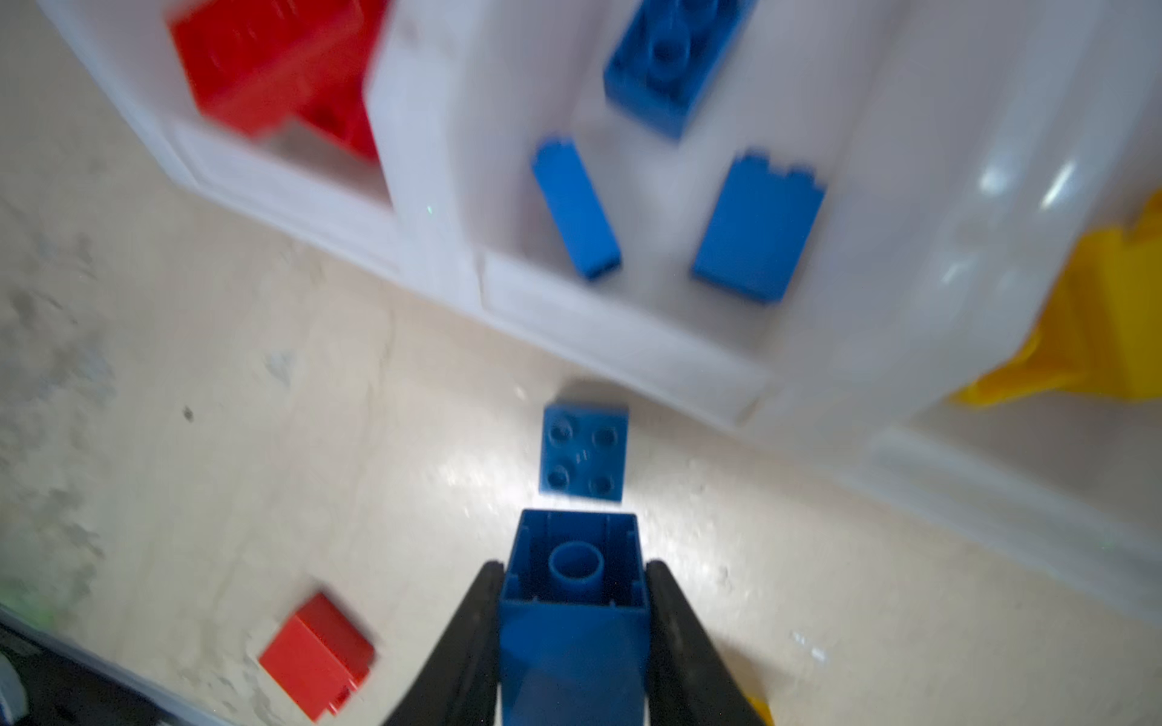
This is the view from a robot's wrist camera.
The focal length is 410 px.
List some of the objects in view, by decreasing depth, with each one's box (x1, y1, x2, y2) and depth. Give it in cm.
1. red toy brick: [259, 593, 375, 721]; 18.1 cm
2. red toy brick: [169, 0, 387, 136]; 13.2 cm

